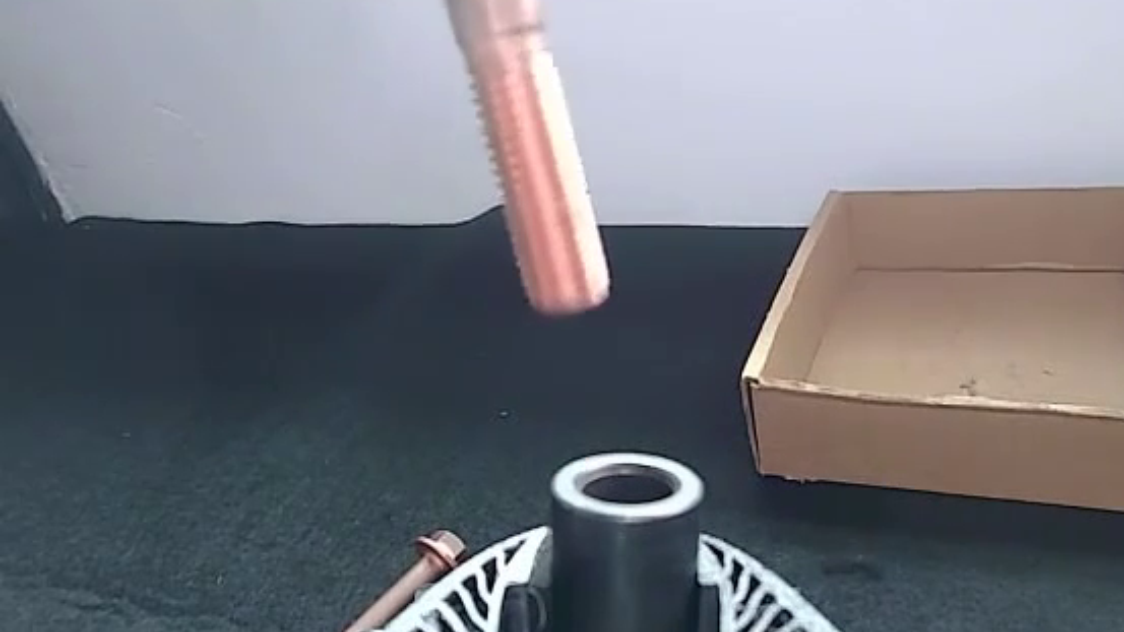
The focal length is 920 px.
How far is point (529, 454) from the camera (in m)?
0.371
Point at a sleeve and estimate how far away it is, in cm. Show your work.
Pixel: (625, 610)
Edges: (549, 606), (700, 610)
Span in pixels = √((700 − 549)² + (610 − 606)²) = 151 px
Real span ≈ 2.0 cm
Depth = focal length × real span ÷ span in pixels = 920 × 2.0 ÷ 151 = 12.2 cm
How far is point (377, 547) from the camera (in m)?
0.341
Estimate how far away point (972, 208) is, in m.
0.382
